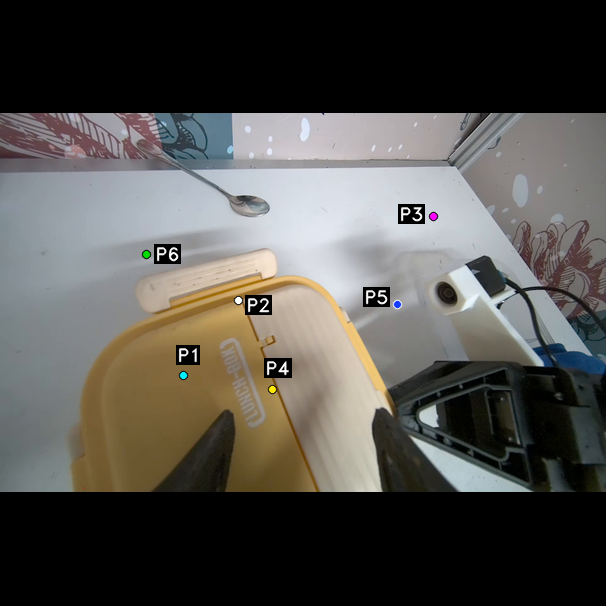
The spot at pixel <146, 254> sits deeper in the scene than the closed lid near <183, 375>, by 10 cm.
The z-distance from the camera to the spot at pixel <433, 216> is 40 cm.
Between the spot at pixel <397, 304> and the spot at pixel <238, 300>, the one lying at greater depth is the spot at pixel <397, 304>.
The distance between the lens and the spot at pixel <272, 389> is 11 cm.
